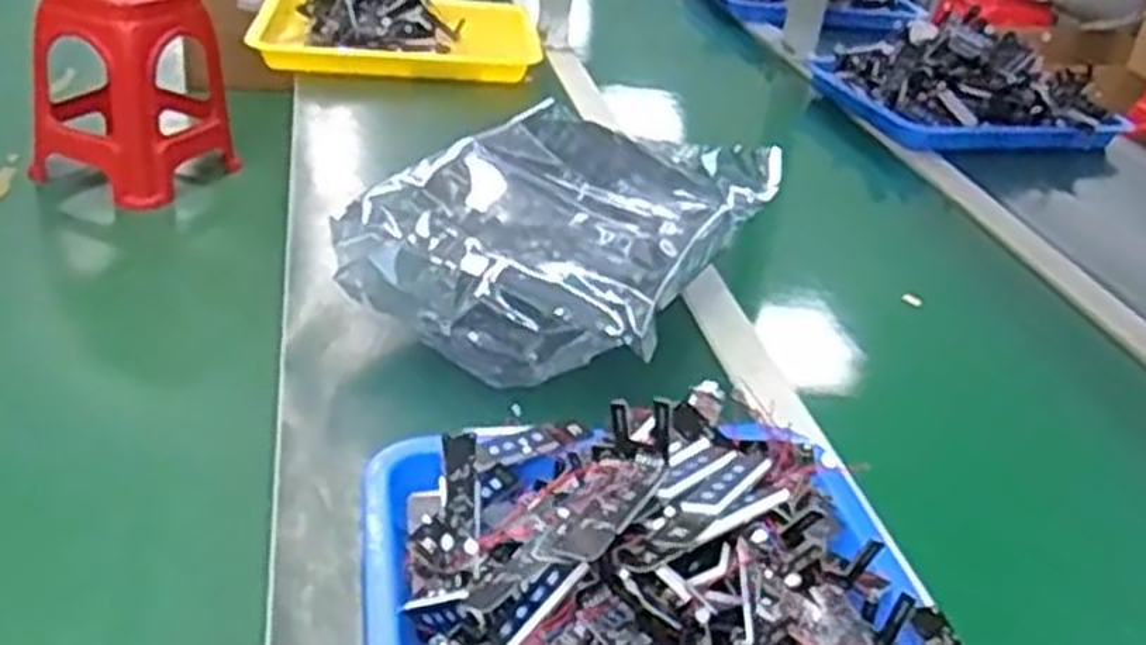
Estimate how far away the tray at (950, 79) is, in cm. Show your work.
Endpoints: (812, 79), (1087, 80)
True span ≈ 33.0 cm
Span in pixels = sqrt((1087 - 812)^2 + (80 - 79)^2) = 275 px
Focal length ≈ 1110 px
Distance from the camera = focal length * true span / span in pixels = 1110 * 33.0 / 275 = 133.2 cm
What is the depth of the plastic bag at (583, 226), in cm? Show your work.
Endpoints: (331, 218), (750, 218)
True span ≈ 32.3 cm
Span in pixels = 750 - 331 = 419 px
Distance from the camera = focal length * true span / span in pixels = 1110 * 32.3 / 419 = 85.6 cm
